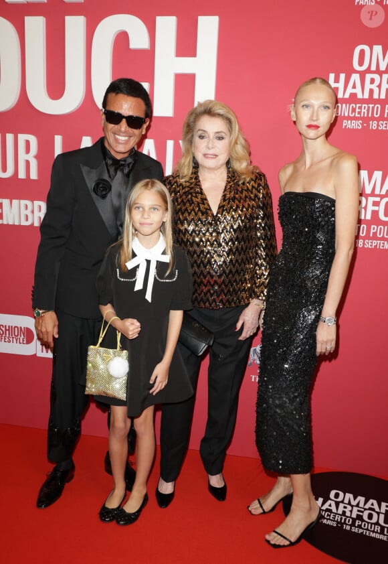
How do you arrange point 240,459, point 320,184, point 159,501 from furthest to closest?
point 240,459, point 159,501, point 320,184

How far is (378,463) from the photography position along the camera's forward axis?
3398 millimetres

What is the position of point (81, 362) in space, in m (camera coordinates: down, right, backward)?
(0.46, -0.65, -2.88)

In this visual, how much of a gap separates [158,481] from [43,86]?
104 inches

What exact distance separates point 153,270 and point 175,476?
4.33 feet

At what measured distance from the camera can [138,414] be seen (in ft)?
8.33

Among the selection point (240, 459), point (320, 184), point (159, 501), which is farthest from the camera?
point (240, 459)

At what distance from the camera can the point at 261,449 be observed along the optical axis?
2678 mm

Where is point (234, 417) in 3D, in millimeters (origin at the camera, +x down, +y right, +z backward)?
(823, 246, -3043)

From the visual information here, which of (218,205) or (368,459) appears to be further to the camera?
(368,459)

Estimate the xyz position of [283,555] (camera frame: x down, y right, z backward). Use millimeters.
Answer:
(1414, 465, -2590)

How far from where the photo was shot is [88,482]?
123 inches

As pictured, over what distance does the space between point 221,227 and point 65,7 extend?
1840 millimetres

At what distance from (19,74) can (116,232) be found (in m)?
1.48

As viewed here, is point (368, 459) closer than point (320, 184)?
No

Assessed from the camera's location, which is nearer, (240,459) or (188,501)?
(188,501)

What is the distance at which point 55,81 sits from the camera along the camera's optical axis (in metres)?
3.30

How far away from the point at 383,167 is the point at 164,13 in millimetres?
1646

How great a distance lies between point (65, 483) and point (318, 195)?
2279mm

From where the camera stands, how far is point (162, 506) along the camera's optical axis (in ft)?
9.52

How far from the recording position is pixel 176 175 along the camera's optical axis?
2.79m

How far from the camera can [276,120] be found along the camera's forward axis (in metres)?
3.12

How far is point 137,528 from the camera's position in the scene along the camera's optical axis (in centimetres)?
270
